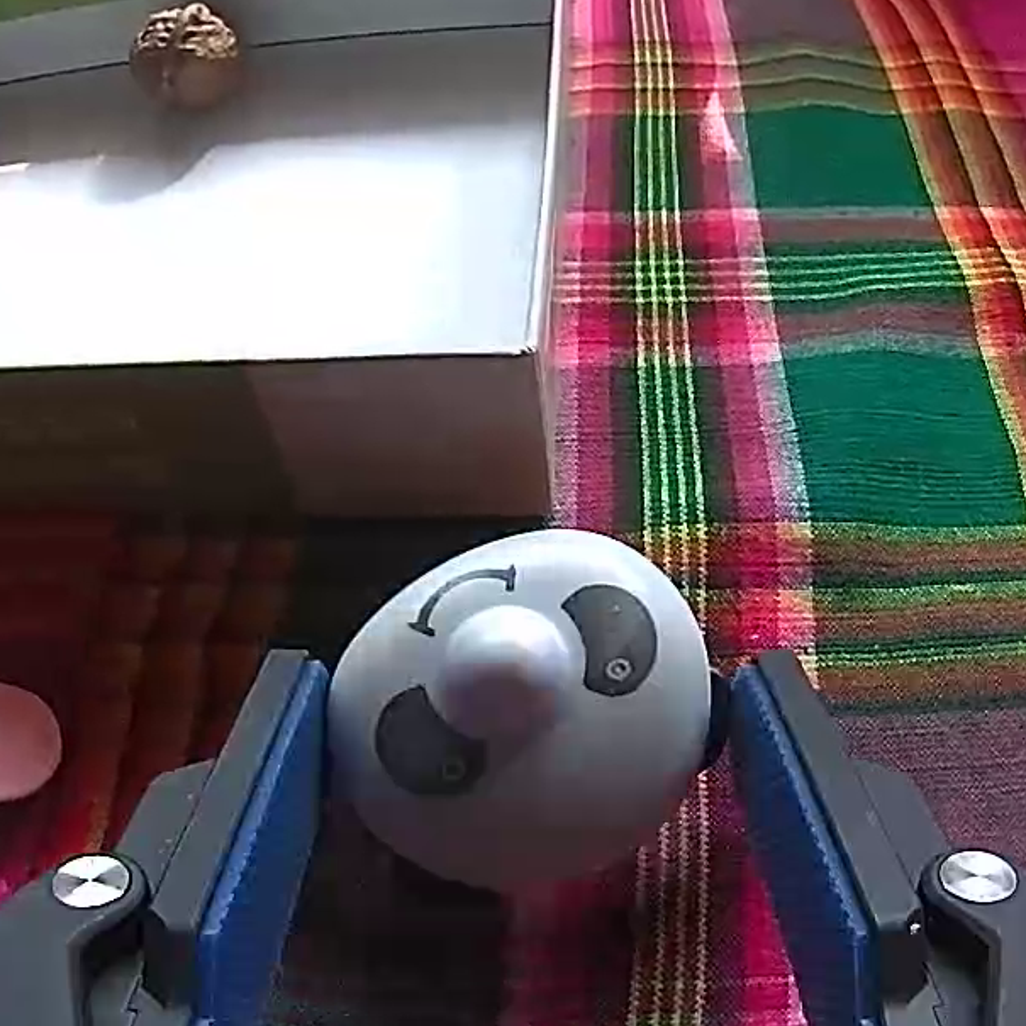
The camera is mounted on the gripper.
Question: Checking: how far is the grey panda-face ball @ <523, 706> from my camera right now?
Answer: 10.8 centimeters

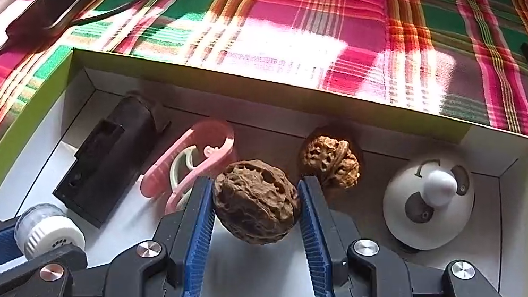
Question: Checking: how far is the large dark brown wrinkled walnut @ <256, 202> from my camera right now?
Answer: 10.2 centimeters

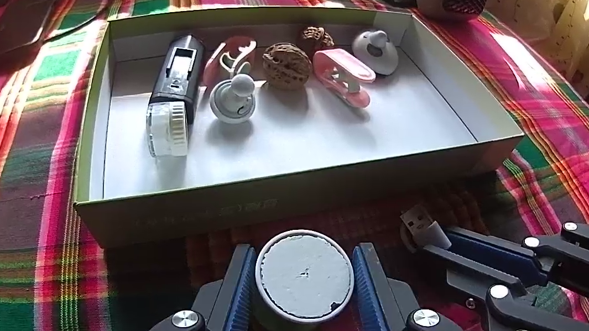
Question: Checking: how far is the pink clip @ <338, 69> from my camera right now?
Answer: 21.4 centimeters

